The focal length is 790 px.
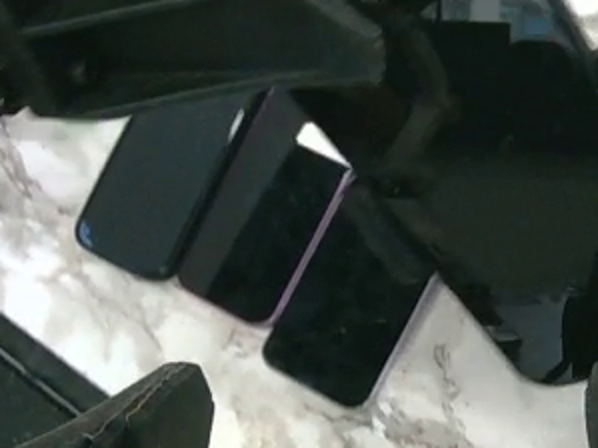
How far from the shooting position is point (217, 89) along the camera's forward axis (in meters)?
0.192

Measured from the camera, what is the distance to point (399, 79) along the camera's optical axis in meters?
0.185

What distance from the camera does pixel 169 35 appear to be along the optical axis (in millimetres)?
191

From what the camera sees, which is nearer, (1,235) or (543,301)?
(543,301)

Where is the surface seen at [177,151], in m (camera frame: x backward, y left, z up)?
(-0.491, 0.071, 0.043)

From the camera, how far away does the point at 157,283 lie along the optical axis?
1.590 feet

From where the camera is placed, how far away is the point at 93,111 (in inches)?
7.83

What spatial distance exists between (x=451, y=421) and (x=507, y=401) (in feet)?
0.102

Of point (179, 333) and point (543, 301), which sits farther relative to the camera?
point (179, 333)

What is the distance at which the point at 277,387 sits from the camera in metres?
0.439

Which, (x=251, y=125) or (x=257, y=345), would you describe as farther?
(x=251, y=125)

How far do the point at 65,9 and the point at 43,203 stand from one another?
362 mm

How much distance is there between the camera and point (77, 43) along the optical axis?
198mm

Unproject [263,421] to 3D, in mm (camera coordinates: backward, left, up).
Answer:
(-436, 19, -109)

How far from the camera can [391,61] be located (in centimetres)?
18.3

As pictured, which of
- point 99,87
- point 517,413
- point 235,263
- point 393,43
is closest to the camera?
point 393,43

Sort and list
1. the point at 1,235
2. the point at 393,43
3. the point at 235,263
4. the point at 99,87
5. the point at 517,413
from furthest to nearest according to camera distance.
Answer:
the point at 1,235, the point at 235,263, the point at 517,413, the point at 99,87, the point at 393,43

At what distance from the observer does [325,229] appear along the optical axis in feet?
1.453

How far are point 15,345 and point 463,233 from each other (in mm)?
378

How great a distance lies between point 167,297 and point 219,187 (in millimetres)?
72

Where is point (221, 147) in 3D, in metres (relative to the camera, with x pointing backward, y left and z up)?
(-0.480, 0.044, 0.045)

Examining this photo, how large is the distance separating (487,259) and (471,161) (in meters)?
0.034

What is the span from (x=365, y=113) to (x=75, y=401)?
35.1 cm
